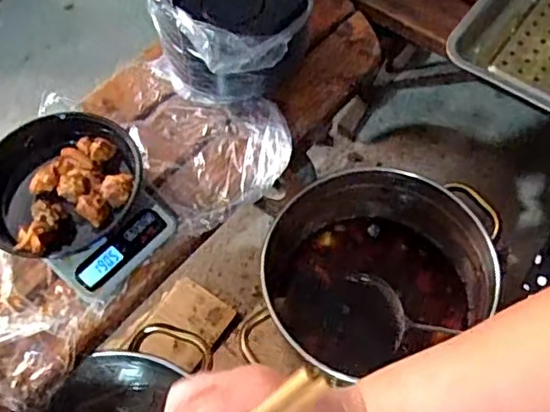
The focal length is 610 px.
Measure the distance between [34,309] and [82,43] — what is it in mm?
1076

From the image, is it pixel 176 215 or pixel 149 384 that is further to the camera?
pixel 149 384

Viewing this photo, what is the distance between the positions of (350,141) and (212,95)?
21.70 inches

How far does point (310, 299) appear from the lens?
37.44 inches

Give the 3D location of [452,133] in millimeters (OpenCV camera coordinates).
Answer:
(392, -160, 1341)

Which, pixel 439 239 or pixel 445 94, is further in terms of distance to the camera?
pixel 445 94

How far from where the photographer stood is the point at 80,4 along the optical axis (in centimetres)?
163.1

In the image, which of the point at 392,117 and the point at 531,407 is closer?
the point at 531,407

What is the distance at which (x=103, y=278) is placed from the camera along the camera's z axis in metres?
0.75

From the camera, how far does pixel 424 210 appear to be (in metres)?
0.94

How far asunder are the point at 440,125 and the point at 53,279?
91.9cm

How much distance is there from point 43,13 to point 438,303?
1288 mm

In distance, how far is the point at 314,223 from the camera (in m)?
1.01

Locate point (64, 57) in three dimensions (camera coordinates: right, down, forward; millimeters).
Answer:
(-553, -390, 1621)

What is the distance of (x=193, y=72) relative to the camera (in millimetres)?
819

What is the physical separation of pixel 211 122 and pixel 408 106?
0.64m

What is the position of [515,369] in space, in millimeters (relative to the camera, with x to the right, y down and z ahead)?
(135, 92, 335)

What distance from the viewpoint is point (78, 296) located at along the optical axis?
2.429 ft

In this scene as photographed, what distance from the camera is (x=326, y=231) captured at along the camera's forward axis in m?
1.01

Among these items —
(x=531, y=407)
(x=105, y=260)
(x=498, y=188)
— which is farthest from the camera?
(x=498, y=188)

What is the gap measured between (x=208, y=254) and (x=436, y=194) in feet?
1.66

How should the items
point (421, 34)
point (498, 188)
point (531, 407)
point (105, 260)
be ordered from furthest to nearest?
point (498, 188) > point (421, 34) > point (105, 260) > point (531, 407)

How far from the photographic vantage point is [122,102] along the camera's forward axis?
905 mm
